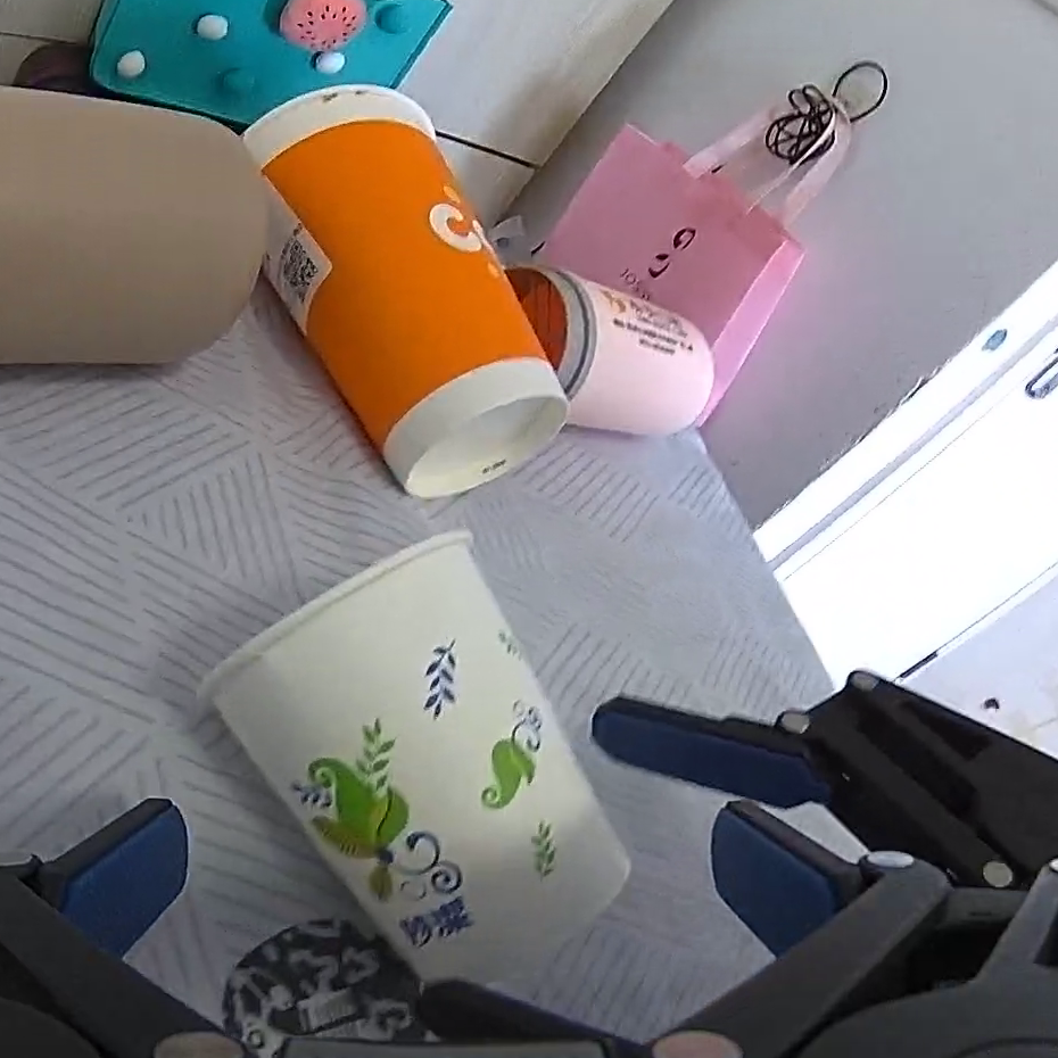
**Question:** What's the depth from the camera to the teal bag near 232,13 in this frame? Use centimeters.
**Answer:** 58.1 centimeters.

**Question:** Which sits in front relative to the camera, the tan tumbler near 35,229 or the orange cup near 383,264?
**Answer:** The tan tumbler.

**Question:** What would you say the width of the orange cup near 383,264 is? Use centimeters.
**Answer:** 6.6 centimeters.

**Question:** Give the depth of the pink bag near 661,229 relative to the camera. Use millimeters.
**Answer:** 907 millimeters.

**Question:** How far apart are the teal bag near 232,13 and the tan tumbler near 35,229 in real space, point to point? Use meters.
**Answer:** 0.601 meters.

